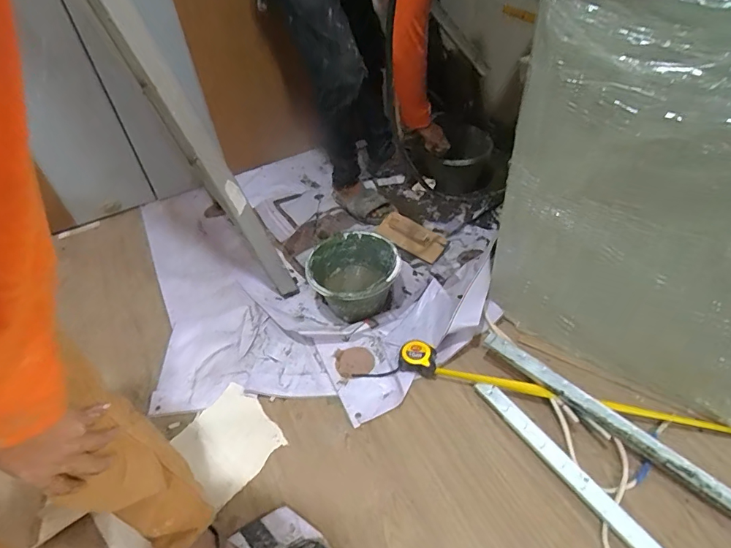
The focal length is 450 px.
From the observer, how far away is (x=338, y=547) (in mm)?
868

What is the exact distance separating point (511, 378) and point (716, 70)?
2.355 feet

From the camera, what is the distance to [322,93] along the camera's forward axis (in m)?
1.325

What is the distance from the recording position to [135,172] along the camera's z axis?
5.306 ft

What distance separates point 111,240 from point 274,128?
2.358 feet

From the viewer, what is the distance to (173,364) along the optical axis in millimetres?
1184

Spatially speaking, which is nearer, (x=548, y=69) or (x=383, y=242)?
(x=548, y=69)

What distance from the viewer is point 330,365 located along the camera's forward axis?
115.7cm

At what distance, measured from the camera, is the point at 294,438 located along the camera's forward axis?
1023 mm

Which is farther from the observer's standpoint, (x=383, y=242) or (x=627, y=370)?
(x=383, y=242)

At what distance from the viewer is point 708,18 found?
59.9cm

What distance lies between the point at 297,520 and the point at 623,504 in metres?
0.642

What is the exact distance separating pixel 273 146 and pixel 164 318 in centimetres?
80.4

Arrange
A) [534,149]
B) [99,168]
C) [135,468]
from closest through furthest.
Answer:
[135,468] → [534,149] → [99,168]

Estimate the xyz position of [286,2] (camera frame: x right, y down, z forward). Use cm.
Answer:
(-20.5, -70.3, 114.8)

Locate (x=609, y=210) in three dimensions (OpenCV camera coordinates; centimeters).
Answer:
(45.4, -11.9, 84.4)

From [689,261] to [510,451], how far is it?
0.508 m

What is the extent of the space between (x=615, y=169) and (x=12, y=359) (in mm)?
873

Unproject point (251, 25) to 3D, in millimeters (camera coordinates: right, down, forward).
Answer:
(-387, -838, 1490)

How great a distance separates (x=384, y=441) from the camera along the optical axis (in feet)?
3.318

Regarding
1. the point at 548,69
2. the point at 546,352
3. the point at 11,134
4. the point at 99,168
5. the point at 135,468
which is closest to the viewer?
the point at 11,134

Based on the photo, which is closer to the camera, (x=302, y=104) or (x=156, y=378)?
(x=156, y=378)

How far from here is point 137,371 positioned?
1.169 meters
